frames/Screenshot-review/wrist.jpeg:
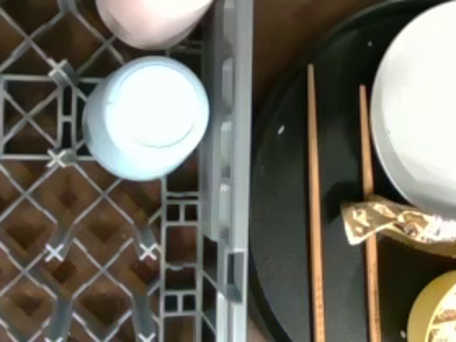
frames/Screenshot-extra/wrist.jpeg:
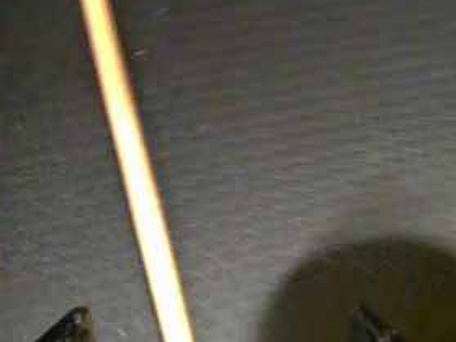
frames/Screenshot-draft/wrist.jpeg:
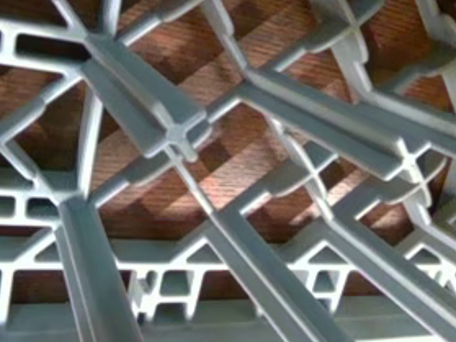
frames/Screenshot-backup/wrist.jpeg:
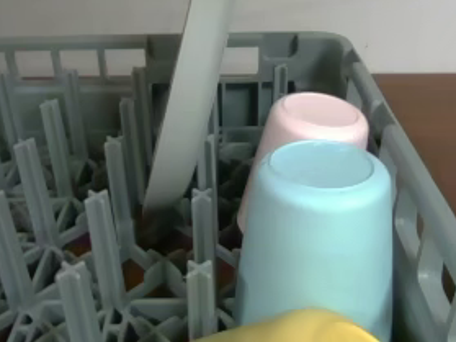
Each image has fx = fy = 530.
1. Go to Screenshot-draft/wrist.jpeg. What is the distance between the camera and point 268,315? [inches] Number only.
6.0
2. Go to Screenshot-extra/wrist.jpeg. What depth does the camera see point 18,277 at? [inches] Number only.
5.9
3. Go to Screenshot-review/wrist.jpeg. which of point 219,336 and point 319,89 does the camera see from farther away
point 319,89
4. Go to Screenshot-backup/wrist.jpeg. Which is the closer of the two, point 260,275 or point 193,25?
point 260,275
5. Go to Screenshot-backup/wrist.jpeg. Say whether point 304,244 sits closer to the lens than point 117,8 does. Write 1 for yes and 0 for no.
1
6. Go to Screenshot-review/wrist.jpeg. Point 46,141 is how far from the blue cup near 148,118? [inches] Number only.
5.2
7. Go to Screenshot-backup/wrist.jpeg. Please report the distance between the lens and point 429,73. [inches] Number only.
24.3
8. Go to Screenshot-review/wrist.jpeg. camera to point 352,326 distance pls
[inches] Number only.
17.4
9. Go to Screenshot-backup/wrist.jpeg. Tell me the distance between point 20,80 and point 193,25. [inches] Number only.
10.1
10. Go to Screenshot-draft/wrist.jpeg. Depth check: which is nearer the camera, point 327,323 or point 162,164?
point 327,323
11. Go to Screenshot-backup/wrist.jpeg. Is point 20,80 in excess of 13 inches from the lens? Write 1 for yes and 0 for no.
1
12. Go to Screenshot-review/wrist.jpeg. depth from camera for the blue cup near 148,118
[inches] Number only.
11.0
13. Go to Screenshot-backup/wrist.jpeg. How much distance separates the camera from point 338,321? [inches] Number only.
7.0
